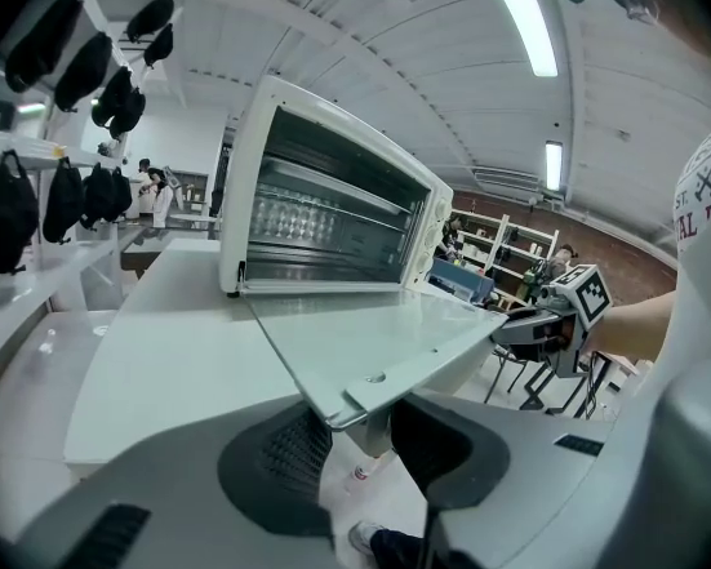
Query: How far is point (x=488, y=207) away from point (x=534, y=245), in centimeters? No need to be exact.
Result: 127
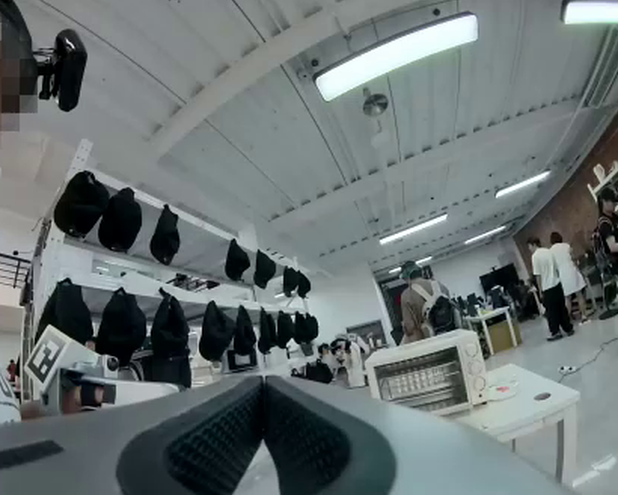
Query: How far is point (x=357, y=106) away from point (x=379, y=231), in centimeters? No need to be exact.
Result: 298
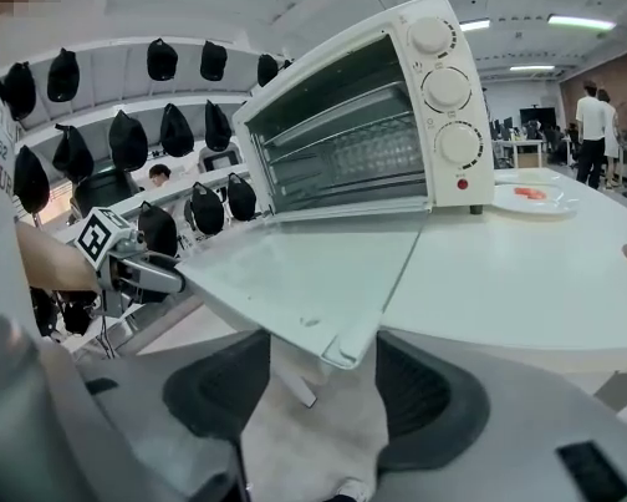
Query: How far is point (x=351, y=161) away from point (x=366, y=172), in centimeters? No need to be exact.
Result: 5
